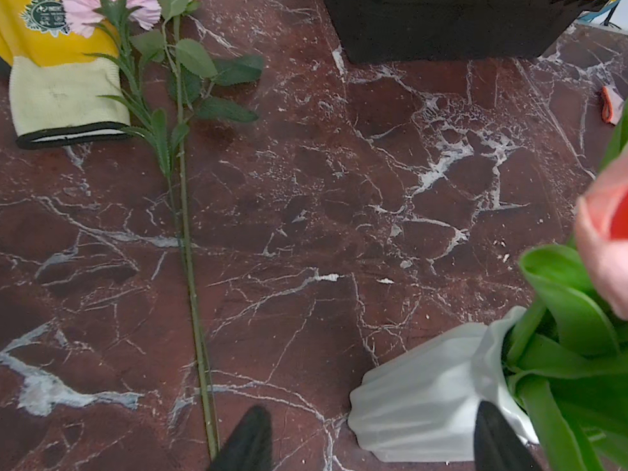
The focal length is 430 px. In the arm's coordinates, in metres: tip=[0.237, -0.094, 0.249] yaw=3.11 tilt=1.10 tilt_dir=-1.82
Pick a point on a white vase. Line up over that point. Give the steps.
White vase: at (423, 413)
Going straight down, the gripper lands at: (223, 461)
Error right in the picture ~ 0.089 m
Error up in the picture ~ 0.019 m
Picture right, in the arm's axes = (cos(yaw), sin(yaw)) = (cos(3.11), sin(3.11)) = (-1.000, 0.032)
Picture up, in the arm's axes = (-sin(yaw), cos(yaw)) = (-0.032, -1.000)
Move = error right * picture right + error up * picture up = 0.089 * (-1.000, 0.032) + 0.019 * (-0.032, -1.000) = (-0.090, -0.016) m
New position = tip + move = (0.237, -0.094) + (-0.090, -0.016) = (0.147, -0.110) m
Length of the move = sqrt((-0.090)**2 + (-0.016)**2) = 0.091 m
Already lined up (within 0.02 m)? 0.091 >= 0.02, so no
